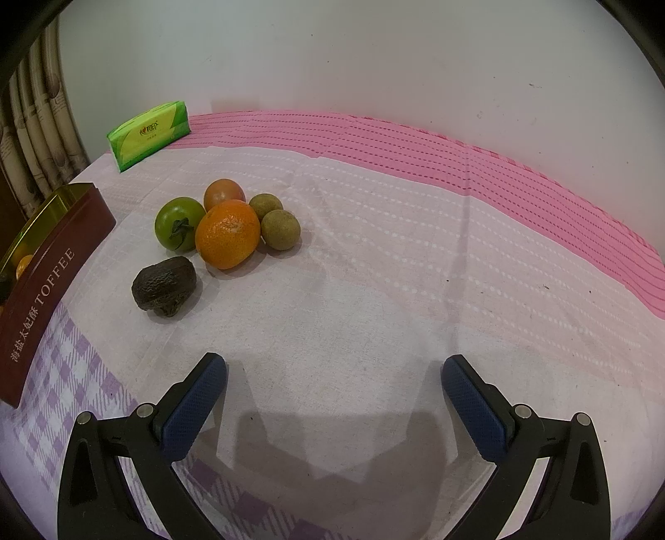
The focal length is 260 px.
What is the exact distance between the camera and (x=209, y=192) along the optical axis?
15.0cm

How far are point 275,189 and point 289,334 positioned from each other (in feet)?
0.412

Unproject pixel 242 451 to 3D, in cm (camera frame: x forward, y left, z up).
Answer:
(8.7, 3.9, -7.2)

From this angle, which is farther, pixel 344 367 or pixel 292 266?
pixel 292 266

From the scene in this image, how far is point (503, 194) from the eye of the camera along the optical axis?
0.202 meters

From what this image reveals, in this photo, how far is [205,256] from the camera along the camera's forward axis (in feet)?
0.423

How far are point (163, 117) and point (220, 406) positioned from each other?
0.396m

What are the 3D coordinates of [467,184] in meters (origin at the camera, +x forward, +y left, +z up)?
(0.207, -0.127, 0.093)

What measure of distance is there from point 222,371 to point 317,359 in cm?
4.4

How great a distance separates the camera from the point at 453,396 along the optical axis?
93 mm

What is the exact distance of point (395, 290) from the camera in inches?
5.37

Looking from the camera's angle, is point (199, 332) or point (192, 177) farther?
point (192, 177)

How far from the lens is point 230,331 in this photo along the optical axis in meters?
0.121

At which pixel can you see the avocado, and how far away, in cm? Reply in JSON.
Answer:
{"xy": [164, 286], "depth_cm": 10.9}

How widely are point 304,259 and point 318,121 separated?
0.249 m

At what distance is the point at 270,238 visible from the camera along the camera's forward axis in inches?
5.51

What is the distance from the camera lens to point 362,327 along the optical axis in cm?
12.3

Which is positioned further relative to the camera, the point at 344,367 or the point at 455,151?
the point at 455,151
